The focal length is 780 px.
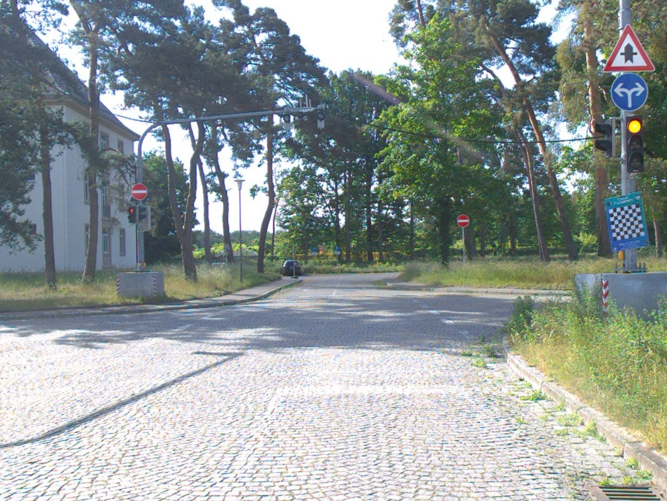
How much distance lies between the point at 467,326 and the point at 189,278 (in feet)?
71.7

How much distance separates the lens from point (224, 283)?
37.7 m

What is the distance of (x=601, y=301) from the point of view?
1201 cm

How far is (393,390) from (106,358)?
6.33 metres

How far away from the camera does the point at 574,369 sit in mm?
8839

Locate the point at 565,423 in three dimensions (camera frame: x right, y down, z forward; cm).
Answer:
(222, 158, 734)

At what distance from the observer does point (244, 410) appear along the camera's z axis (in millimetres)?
8106

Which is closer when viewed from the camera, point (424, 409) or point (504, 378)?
point (424, 409)

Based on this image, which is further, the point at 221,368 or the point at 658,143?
the point at 658,143

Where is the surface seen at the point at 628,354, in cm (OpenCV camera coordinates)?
(316, 106, 819)

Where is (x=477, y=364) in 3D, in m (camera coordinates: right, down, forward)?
(2.09, 1.57, 11.20)

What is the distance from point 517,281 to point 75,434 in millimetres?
28950

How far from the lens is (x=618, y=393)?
7432 millimetres

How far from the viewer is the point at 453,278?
3894 centimetres

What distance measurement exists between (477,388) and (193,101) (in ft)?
81.3

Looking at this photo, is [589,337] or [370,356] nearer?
[589,337]

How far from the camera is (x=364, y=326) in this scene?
56.4ft

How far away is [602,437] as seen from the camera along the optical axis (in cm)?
676

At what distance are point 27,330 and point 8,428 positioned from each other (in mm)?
12065

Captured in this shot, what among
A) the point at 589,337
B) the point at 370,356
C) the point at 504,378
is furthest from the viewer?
the point at 370,356

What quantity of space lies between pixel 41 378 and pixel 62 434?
4.57 metres

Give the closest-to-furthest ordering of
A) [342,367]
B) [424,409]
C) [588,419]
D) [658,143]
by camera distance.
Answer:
[588,419]
[424,409]
[342,367]
[658,143]

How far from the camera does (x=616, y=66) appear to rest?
12386mm
